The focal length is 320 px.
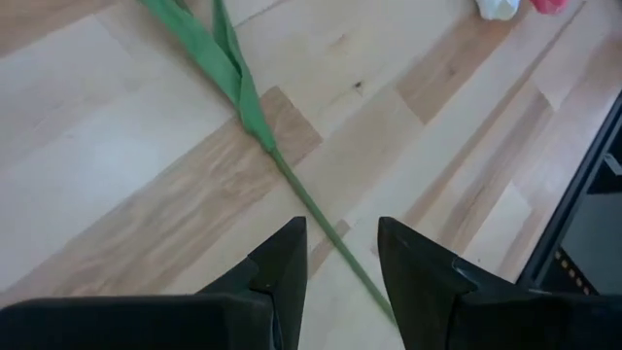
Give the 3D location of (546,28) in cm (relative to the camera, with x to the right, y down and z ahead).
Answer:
(23.8, -15.3, 31.9)

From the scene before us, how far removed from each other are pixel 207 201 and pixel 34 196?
0.251 feet

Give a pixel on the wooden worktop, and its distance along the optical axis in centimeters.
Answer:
[116, 166], 15.9 centimeters

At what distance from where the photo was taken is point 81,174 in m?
0.152

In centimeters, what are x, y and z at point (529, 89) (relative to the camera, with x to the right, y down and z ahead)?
(20.1, -8.3, 29.2)

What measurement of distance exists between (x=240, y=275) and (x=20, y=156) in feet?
0.484

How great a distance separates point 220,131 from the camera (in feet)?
0.593

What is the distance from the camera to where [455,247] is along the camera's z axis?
0.230 meters

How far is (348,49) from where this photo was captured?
223mm

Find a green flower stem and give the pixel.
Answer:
(311, 203)

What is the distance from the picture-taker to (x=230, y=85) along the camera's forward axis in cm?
17.9

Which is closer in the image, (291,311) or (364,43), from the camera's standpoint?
(291,311)

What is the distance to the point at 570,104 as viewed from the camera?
0.312 m

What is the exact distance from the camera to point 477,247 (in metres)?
0.237

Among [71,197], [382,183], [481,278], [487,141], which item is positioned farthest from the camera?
[487,141]

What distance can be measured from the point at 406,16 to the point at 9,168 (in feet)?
0.883

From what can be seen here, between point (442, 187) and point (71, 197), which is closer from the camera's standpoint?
point (71, 197)

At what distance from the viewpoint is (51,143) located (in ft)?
0.493

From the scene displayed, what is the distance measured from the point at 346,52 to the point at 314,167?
89 millimetres
